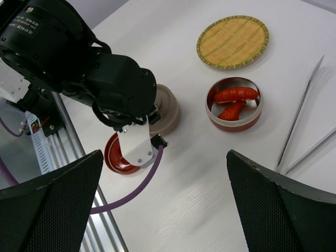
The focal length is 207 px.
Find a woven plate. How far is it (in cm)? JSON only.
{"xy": [234, 41], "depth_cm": 53.6}
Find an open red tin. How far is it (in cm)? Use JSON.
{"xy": [234, 126], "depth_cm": 41.0}
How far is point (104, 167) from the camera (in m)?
0.51
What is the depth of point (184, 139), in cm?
47.4
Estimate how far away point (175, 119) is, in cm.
46.1
